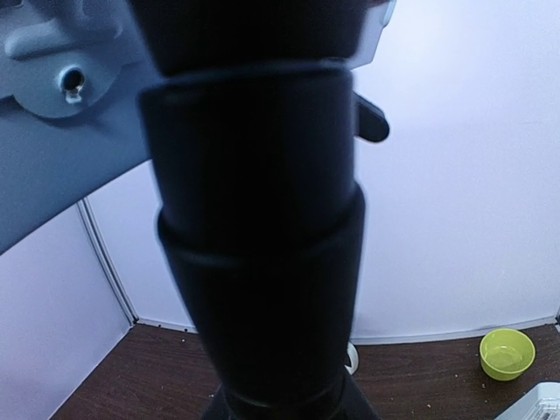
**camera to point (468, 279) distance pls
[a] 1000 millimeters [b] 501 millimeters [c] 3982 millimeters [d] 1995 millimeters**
[b] 501 millimeters

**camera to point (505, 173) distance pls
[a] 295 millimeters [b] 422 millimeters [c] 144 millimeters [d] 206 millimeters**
[b] 422 millimeters

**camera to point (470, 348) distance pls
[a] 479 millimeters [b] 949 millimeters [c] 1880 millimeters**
[a] 479 millimeters

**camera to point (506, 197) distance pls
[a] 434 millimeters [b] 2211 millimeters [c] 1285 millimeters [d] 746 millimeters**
[a] 434 millimeters

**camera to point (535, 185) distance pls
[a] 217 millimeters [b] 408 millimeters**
[b] 408 millimeters

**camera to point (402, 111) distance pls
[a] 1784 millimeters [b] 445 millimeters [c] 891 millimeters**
[b] 445 millimeters

